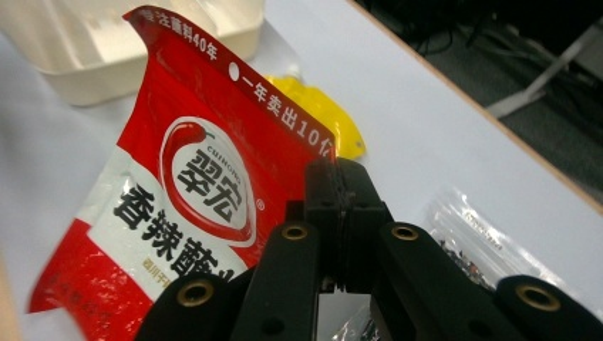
1. distance from camera to the surface at (70, 277)?
20.4 cm
2. the surface at (340, 100) vs the red pouch at pixel (192, 206), which is further away
the surface at (340, 100)
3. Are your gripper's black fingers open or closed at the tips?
The black fingers are closed together at the tips.
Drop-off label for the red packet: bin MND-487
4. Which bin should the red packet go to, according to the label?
Bin MND-487
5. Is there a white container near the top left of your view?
Yes, there is.
6. Farther one, the surface at (411, 68) or the surface at (474, 239)?
the surface at (411, 68)
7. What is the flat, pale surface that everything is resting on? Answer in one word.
Table
